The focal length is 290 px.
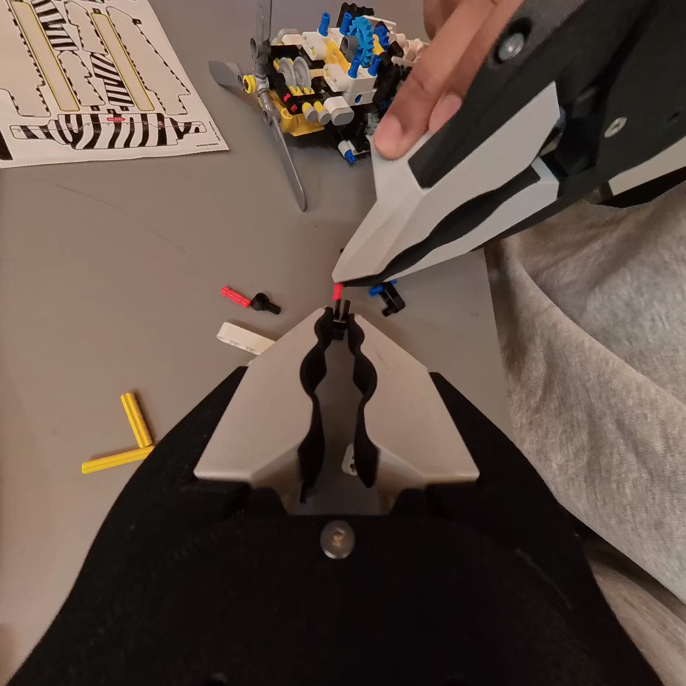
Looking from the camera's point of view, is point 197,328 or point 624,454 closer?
point 197,328

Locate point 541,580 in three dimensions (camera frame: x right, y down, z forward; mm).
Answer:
(32, 38, 46)

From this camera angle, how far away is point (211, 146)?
17.6 centimetres

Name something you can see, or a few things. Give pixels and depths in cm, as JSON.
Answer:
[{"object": "partly built lego model", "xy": [326, 85], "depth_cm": 17.4}, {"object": "grey propeller blade", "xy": [286, 155], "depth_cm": 17.3}, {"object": "small black connector", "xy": [341, 315], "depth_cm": 14.5}, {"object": "grey table", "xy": [111, 241], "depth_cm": 13.8}, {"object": "white beam", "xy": [241, 336], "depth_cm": 14.1}, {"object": "zebra-striped sticker sheet", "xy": [93, 74], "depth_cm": 16.1}]

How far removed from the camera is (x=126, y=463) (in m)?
0.115

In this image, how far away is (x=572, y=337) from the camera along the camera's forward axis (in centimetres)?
19.2

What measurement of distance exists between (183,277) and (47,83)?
12.5cm

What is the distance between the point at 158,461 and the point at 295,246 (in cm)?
14.3

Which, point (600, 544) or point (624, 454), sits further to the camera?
point (600, 544)

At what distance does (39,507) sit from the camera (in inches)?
4.01

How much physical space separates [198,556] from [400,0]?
0.544 meters

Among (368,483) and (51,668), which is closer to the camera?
(51,668)

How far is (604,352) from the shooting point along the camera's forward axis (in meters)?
0.177

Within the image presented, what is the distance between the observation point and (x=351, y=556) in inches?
1.91

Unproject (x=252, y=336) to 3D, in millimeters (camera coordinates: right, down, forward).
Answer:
(-45, -3, 144)

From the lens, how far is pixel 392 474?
68 millimetres

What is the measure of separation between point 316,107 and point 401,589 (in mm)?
218

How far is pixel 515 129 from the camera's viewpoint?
86mm
